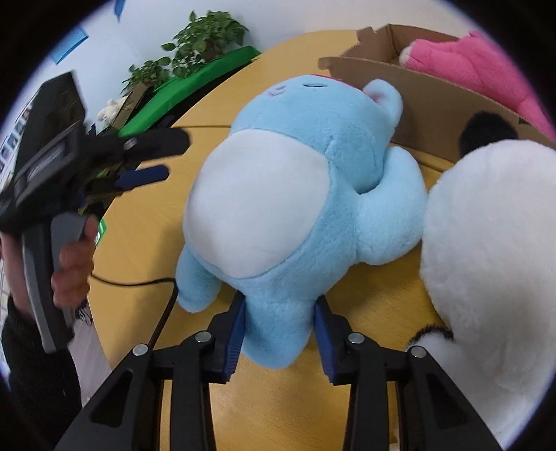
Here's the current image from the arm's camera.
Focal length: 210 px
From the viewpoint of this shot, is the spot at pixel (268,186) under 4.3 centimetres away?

nope

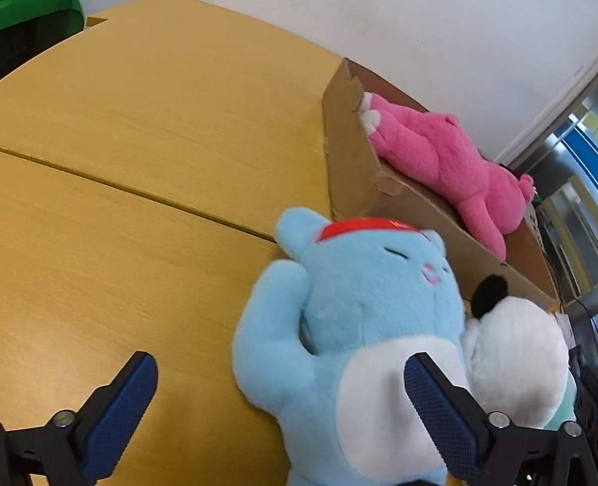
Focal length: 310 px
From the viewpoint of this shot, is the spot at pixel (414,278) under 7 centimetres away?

nope

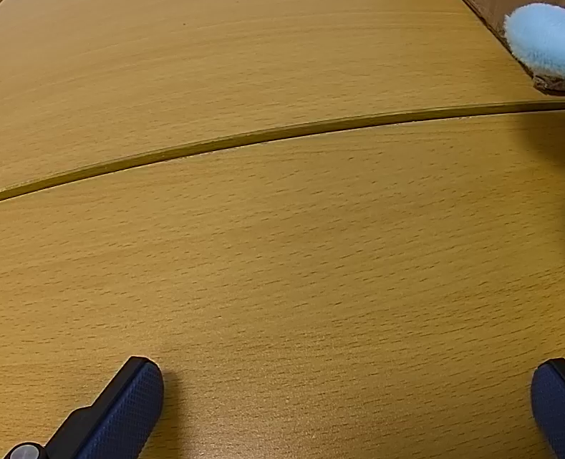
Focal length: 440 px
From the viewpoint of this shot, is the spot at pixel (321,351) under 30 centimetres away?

yep

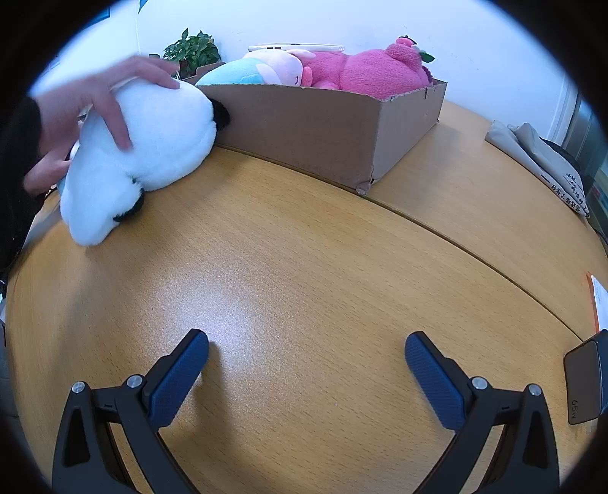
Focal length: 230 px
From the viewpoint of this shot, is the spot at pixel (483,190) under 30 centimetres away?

yep

